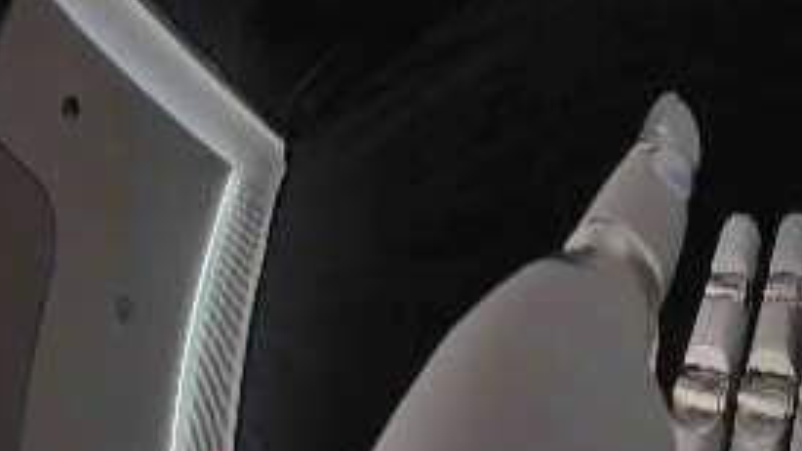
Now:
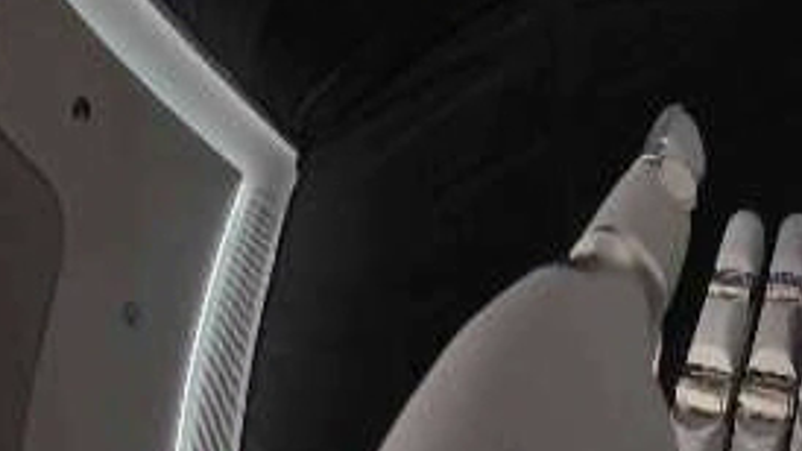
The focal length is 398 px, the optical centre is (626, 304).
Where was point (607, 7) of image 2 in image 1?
out of view
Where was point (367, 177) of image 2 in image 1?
[356, 165]
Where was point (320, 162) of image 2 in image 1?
[308, 152]
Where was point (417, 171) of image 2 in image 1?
[406, 156]
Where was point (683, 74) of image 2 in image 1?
[668, 53]
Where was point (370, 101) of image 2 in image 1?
[356, 90]
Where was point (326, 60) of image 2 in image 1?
[311, 52]
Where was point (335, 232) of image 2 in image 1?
[325, 222]
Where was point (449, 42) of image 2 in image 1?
[434, 29]
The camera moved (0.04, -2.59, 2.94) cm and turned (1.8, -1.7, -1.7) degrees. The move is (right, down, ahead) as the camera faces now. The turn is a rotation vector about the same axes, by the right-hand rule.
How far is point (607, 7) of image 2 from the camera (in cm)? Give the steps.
Match in image 1: out of view, so can't triangulate
Depth ≈ 100.2 cm
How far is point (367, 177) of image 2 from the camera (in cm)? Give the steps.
Match in image 1: (356, 165)
Lens distortion: too large to triangulate
Depth ≈ 119.9 cm
